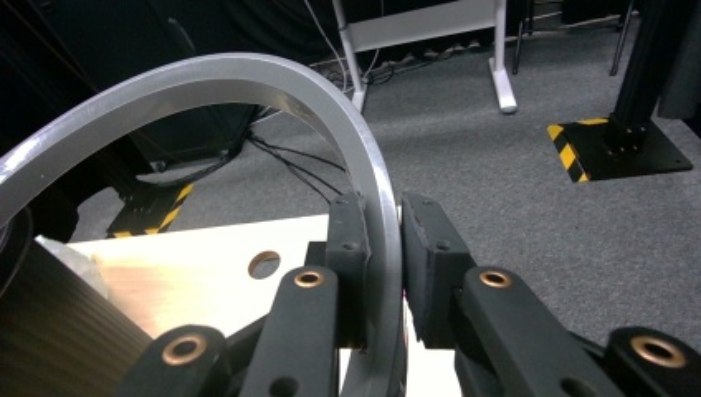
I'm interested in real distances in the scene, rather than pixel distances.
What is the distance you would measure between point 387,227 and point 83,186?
201.8 centimetres

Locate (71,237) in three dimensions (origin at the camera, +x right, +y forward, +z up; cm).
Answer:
(-133.7, 171.6, -19.1)

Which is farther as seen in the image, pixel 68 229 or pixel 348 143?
pixel 68 229

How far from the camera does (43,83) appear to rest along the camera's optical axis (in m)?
1.364

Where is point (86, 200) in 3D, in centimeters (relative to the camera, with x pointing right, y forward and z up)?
(-133.3, 180.8, -1.6)

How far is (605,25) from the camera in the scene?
1.930 meters

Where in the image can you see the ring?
(248, 81)

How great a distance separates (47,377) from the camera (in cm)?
24.9

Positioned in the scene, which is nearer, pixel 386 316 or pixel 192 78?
pixel 386 316

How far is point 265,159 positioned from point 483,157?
1.054m

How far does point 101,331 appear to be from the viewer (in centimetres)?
29.8

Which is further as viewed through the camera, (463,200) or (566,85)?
(566,85)

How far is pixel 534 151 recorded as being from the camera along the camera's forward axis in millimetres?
1422

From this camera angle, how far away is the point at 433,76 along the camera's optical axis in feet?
6.602

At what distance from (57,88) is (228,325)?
1504 millimetres

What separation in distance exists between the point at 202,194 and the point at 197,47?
682 millimetres

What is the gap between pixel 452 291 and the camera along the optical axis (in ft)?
0.248

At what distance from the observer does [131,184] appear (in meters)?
1.698
